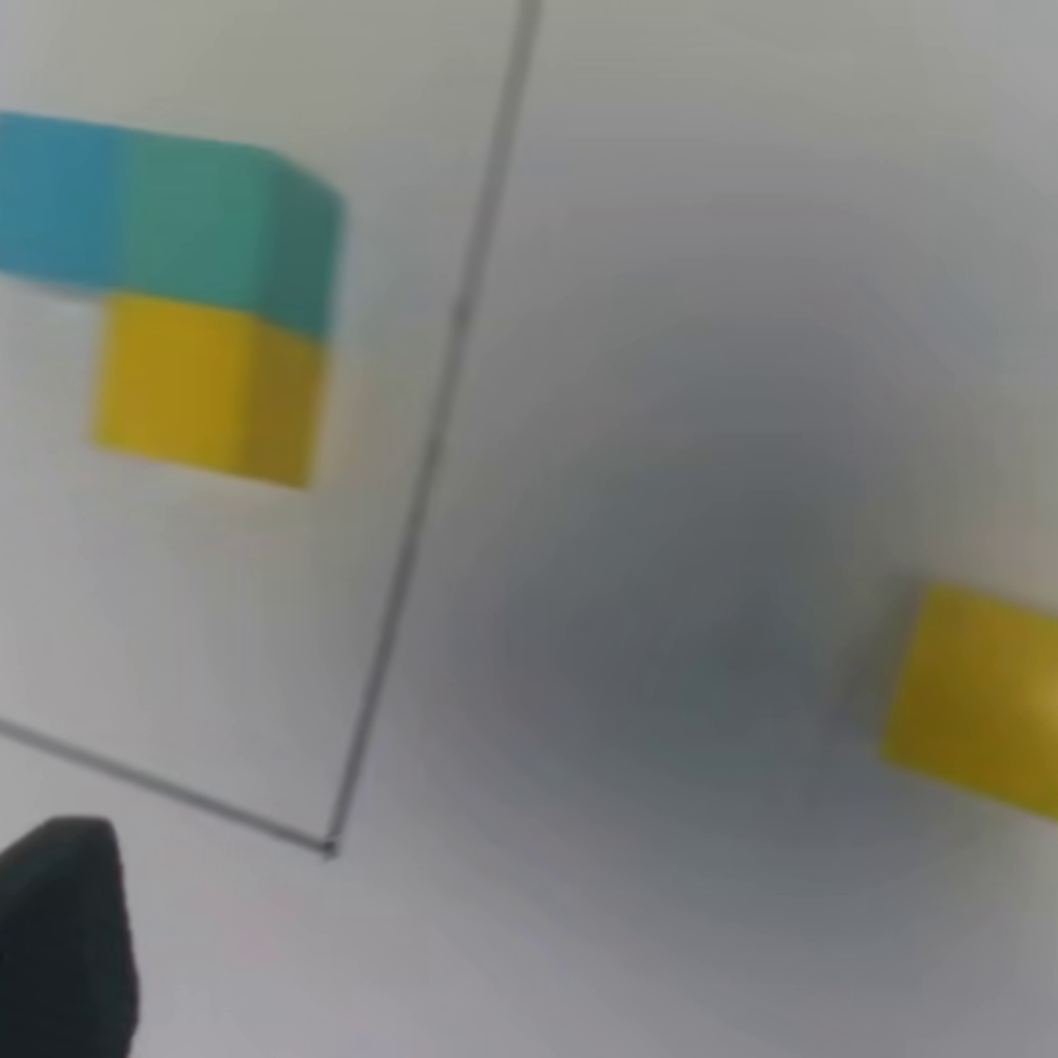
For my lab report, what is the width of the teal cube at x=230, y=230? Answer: 0.036m
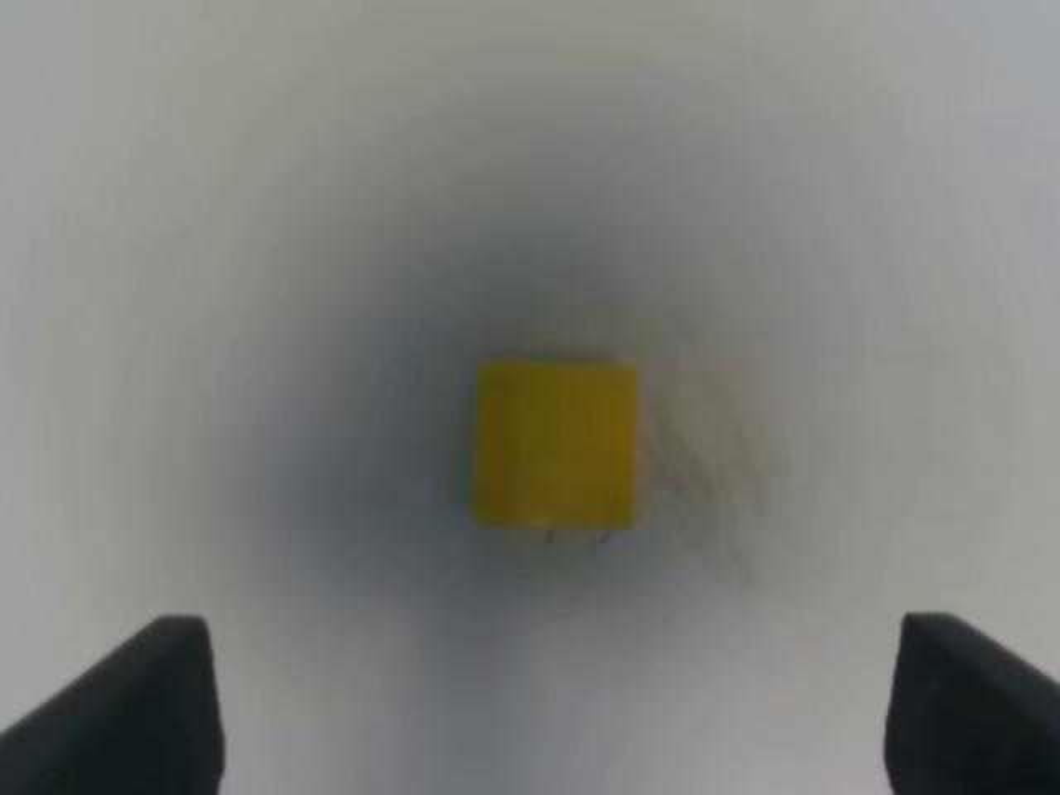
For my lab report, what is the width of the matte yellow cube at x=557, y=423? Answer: 0.040m
